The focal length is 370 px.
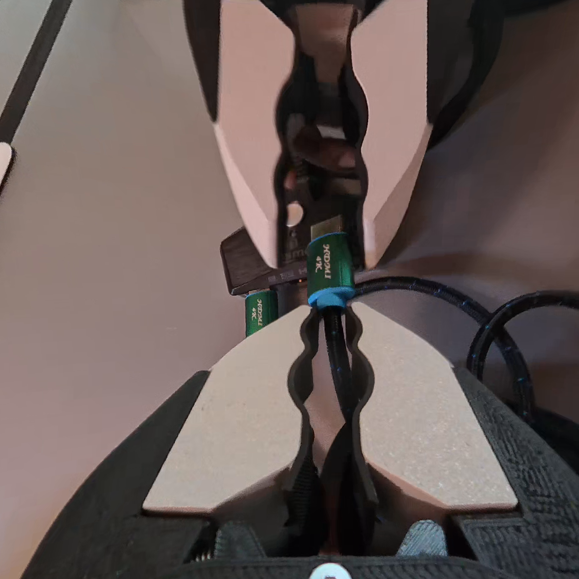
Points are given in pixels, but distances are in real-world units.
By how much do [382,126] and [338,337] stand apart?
0.253 feet

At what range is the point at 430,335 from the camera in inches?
6.88

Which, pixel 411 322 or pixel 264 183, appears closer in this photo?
pixel 264 183

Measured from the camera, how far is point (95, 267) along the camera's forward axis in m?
0.315

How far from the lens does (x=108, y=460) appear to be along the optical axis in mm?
73

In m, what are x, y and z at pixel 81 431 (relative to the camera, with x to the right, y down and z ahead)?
(-0.139, 0.098, 0.257)

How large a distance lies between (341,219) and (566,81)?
157mm

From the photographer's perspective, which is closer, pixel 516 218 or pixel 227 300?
pixel 516 218

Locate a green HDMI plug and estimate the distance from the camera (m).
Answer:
(330,265), 0.138 m

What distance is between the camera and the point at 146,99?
37.2cm

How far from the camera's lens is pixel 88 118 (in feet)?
1.331

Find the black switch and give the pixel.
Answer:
(256,265)

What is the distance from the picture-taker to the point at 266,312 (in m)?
0.204

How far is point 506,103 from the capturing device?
0.205m

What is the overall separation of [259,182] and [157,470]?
10.6cm

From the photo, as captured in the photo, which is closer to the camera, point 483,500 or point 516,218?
point 483,500

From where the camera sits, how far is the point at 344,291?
0.435ft

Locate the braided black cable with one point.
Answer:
(338, 365)

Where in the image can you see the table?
[109,325]

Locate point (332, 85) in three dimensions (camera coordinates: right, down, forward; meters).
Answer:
(0.022, -0.091, 0.179)

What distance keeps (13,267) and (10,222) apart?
0.188 feet
